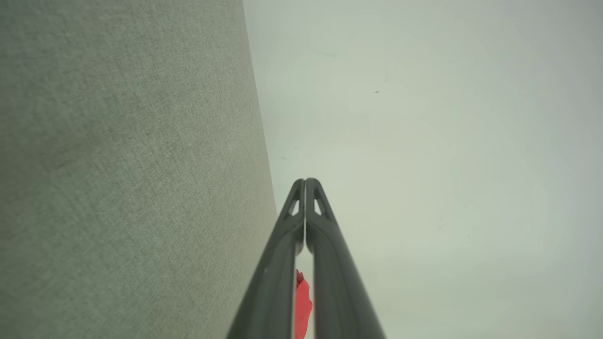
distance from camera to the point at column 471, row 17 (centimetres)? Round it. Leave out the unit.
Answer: 38
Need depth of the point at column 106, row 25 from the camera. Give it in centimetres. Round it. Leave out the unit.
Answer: 13
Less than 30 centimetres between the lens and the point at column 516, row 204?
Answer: nope
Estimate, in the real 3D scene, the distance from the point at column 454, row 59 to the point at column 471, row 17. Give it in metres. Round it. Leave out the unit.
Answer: 0.07
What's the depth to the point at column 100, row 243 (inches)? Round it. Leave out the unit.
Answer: 5
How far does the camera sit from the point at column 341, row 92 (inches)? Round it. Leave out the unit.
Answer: 19
